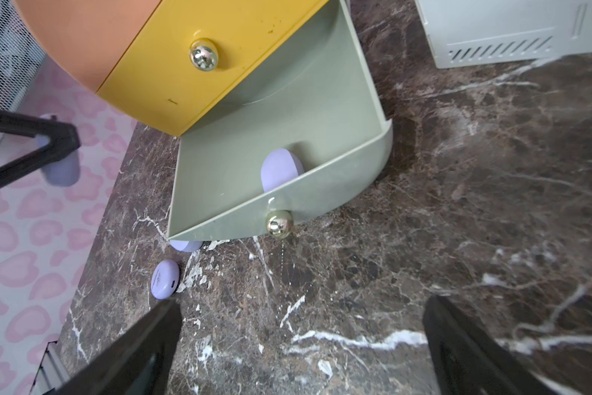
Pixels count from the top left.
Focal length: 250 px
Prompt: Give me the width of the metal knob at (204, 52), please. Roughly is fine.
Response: roughly 2 centimetres

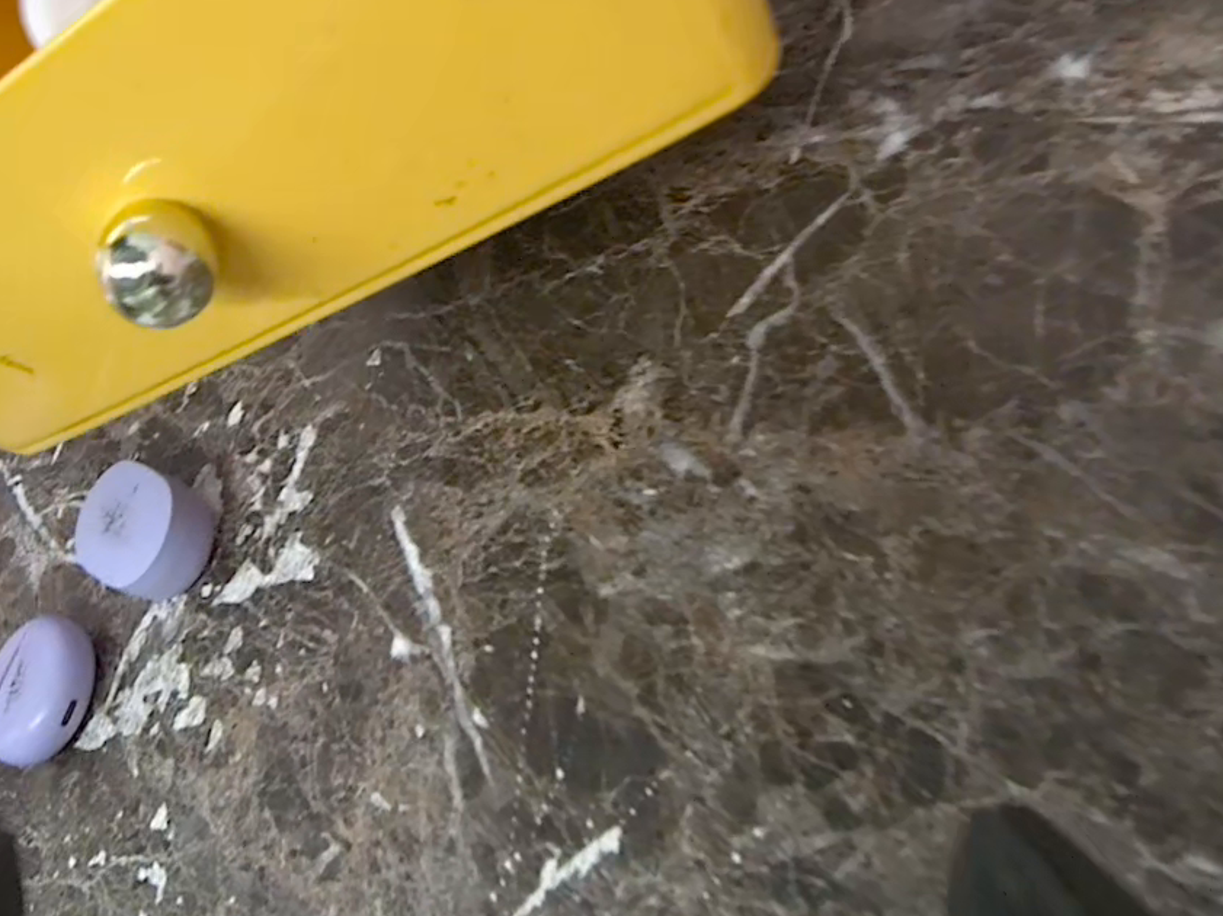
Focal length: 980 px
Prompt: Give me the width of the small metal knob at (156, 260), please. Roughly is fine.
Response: roughly 2 centimetres

